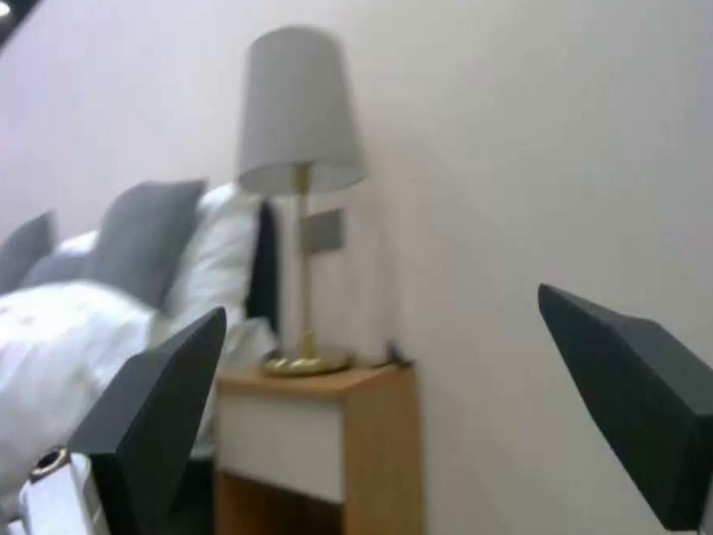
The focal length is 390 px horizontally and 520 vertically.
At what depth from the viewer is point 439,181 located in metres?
0.989

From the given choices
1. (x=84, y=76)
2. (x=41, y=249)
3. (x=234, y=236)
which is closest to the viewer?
(x=234, y=236)

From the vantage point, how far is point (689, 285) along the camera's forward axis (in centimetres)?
71.6

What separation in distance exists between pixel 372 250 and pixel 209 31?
99.4 cm

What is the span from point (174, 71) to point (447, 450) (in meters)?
1.544

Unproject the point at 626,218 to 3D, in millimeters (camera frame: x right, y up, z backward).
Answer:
(530, 72, -769)

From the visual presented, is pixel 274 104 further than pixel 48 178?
No

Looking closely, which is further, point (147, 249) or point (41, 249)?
point (41, 249)

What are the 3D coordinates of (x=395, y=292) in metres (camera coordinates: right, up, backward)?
(0.103, -0.050, -1.056)

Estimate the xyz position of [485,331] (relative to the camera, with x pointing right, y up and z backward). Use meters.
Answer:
(0.301, -0.112, -0.921)

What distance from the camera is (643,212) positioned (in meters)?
0.755

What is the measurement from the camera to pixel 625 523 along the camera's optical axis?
765 millimetres

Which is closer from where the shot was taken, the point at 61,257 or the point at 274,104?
the point at 274,104

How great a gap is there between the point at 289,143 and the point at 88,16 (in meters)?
2.029

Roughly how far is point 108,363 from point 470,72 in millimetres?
910

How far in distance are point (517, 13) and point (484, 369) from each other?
61.6cm

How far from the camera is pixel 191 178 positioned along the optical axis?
5.186 feet

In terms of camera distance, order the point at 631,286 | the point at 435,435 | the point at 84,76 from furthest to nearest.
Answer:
the point at 84,76 → the point at 435,435 → the point at 631,286

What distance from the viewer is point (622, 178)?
30.44 inches

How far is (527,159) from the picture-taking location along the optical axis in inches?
34.39

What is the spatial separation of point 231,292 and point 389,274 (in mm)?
466

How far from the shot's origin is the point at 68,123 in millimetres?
2254

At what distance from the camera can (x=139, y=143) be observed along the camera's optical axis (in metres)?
1.811
